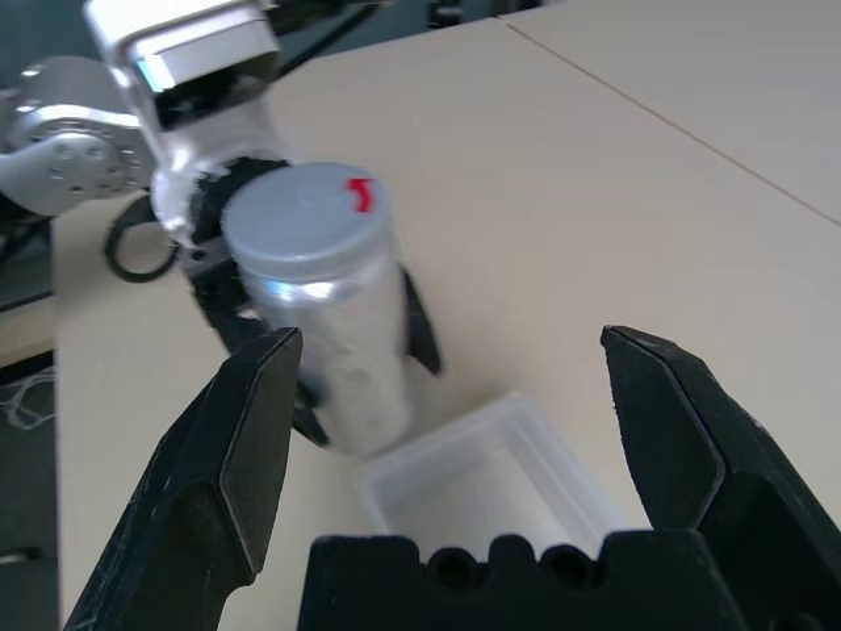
teleop here, will the round grey ribbed cap at pixel (x=305, y=222) fit between the pads at 3 cm open?
=> No.
